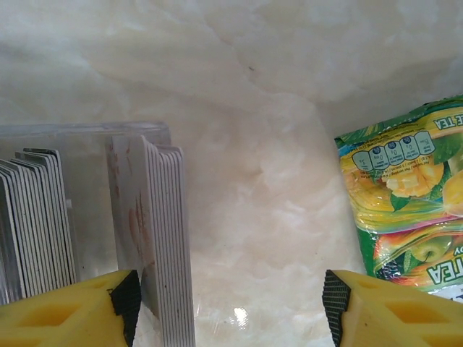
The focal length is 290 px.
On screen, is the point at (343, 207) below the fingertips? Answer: no
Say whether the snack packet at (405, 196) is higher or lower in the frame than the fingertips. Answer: higher
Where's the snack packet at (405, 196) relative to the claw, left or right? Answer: right
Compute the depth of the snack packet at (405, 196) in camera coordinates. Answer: 15.2 centimeters
